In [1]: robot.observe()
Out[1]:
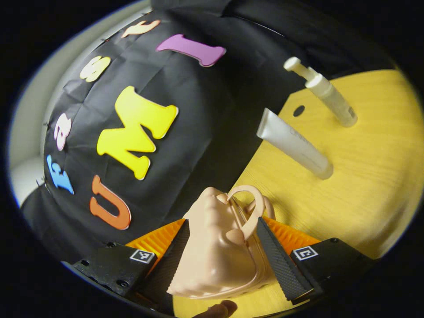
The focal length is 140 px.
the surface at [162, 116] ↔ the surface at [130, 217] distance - 53.3 centimetres
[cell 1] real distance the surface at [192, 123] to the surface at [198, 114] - 4.0 centimetres
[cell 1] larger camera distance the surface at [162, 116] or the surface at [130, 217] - the surface at [130, 217]
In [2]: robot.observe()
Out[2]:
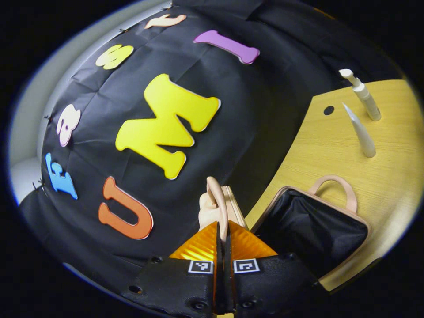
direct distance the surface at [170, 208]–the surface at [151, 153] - 22.9 centimetres
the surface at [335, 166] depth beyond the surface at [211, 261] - 21.9 centimetres
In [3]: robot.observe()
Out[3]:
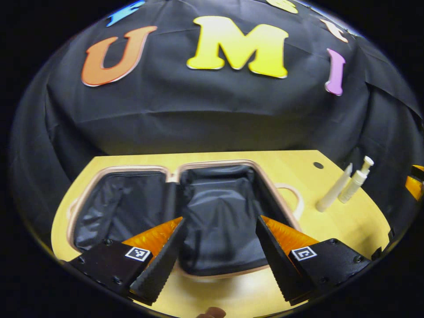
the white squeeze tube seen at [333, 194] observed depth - 23.4 centimetres
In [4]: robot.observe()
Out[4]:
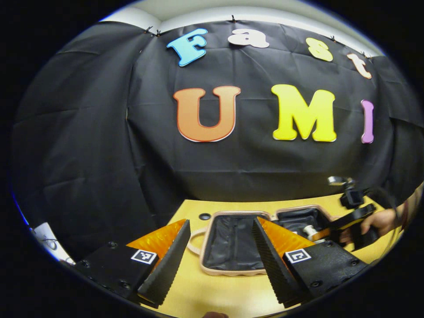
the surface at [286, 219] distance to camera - 42.9 centimetres
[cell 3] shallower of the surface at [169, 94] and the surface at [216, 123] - the surface at [169, 94]
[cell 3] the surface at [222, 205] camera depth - 30.1 centimetres
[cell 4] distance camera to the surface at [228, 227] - 41.0 centimetres
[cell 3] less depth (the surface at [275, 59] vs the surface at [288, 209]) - the surface at [288, 209]
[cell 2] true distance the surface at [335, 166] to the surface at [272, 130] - 26.3 centimetres
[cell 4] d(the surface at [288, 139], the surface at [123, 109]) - 77.2 centimetres
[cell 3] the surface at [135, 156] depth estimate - 46.8 centimetres
